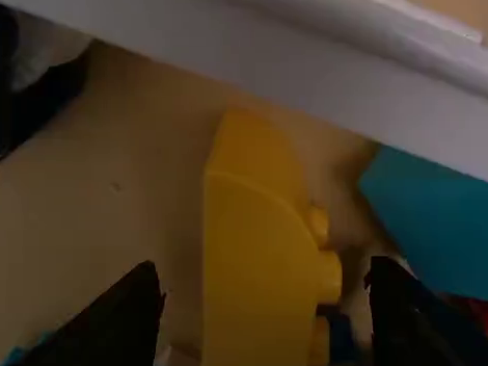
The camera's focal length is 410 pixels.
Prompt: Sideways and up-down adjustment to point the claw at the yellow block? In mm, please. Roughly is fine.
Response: Left 3 millimeters / up 24 millimeters.

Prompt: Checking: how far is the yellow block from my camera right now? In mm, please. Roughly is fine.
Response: ~67 millimeters.

